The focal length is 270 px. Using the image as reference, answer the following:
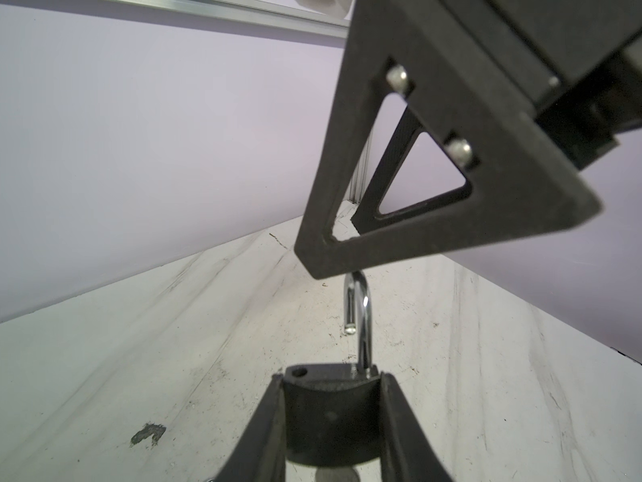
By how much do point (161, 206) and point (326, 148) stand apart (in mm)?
508

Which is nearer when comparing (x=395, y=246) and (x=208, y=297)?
(x=395, y=246)

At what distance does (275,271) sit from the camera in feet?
1.74

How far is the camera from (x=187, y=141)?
1.588 feet

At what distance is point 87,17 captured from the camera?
0.35 metres

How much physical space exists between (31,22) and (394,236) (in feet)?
1.61

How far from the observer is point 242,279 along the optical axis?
506 millimetres

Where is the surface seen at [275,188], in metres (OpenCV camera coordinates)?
(-0.107, -0.117, 0.647)

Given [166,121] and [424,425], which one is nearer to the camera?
[424,425]

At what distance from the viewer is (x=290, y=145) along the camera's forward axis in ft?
2.04

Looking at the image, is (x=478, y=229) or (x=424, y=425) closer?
(x=478, y=229)

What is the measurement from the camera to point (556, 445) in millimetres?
308

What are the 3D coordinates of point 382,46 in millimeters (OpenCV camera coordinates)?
(14, -41, 60)

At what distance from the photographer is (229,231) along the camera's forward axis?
0.62 meters

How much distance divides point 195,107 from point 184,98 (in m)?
0.02

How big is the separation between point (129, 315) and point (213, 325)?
0.13 m

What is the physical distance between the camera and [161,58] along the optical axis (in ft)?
1.35

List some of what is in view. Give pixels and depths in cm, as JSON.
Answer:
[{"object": "dark padlock", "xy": [334, 413], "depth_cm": 8.5}]
